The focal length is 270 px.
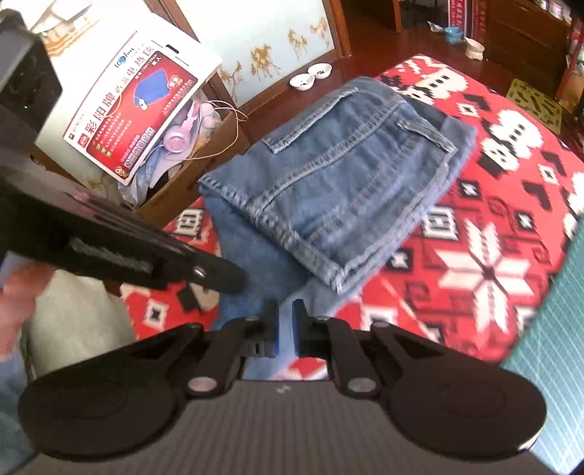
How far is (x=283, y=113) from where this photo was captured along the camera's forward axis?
1.017 meters

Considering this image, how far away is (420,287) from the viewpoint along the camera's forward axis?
0.604 feet

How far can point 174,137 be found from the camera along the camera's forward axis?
788 mm

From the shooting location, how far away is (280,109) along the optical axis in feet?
3.405

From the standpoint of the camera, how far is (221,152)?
2.942 feet

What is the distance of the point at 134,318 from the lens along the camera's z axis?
0.802ft

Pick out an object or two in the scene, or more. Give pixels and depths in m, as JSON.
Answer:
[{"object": "red product pack", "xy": [135, 102], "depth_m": 0.710}, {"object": "cardboard box", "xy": [190, 183], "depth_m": 0.897}]

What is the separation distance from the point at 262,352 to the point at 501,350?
18.4 cm

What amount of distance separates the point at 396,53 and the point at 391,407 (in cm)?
150.0

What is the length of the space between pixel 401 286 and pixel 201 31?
43.36 inches

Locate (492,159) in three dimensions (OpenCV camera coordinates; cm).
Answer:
(21.1, -8.0, 20.3)

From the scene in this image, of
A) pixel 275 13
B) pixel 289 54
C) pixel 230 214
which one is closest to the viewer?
pixel 230 214

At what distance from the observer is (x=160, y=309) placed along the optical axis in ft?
0.788

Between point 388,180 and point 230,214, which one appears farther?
point 230,214

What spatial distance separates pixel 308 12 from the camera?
0.916 m

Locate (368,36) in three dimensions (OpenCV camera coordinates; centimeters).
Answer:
(48.6, -114.9, 116.2)

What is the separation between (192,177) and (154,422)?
3.039 ft

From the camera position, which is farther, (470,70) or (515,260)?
(470,70)
